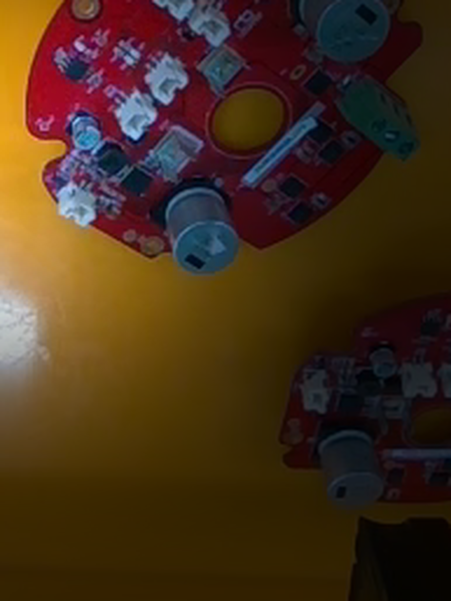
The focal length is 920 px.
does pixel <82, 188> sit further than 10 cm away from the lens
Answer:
yep
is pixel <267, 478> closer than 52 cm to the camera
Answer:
yep
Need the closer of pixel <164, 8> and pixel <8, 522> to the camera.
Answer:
pixel <164, 8>
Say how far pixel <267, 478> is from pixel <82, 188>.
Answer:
12.2 cm
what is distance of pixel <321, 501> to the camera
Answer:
30.7 cm
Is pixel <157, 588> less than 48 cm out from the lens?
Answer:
yep
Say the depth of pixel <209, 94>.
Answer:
21.0 cm
